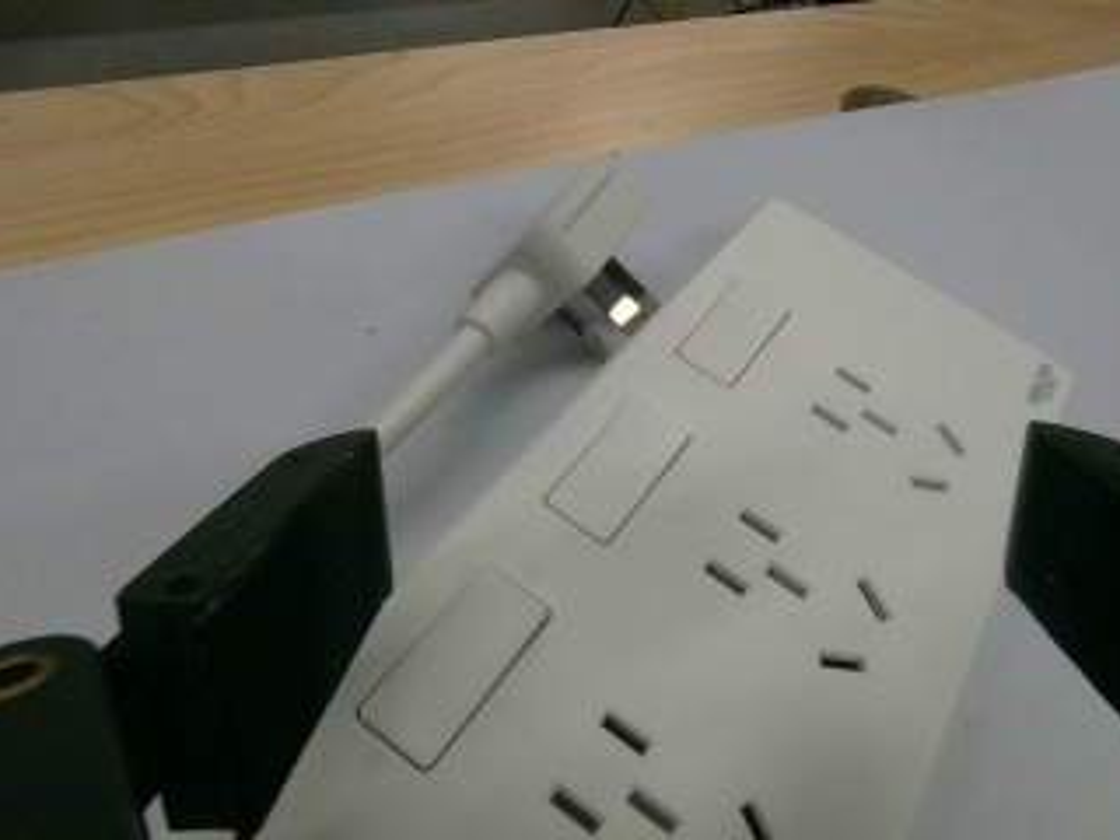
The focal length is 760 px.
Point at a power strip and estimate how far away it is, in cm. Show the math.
Location: (663, 659)
Edges: (486, 497), (939, 741)
Size in pixels = √((939 - 486)² + (741 - 497)²) = 515 px
True size ≈ 8.4 cm
Distance from the camera = focal length · true size / size in pixels = 760 · 8.4 / 515 = 12.4 cm
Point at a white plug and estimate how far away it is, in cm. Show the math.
Location: (544, 271)
Edges: (476, 290), (522, 333)
Size in pixels = √((522 - 476)² + (333 - 290)²) = 63 px
True size ≈ 1.3 cm
Distance from the camera = focal length · true size / size in pixels = 760 · 1.3 / 63 = 15.7 cm
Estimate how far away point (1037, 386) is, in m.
0.17
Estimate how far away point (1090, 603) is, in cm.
8.4
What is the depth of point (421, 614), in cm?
11.6
